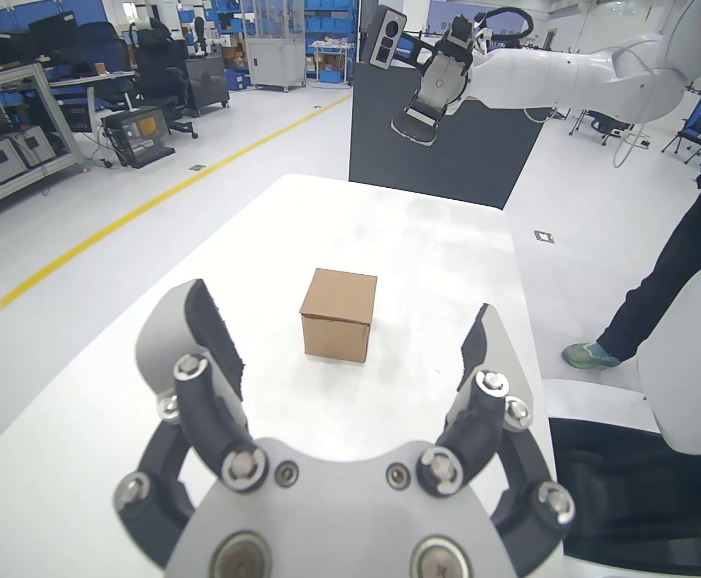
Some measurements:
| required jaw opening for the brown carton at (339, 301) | 8.0 centimeters |
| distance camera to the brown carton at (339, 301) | 30.6 centimeters |
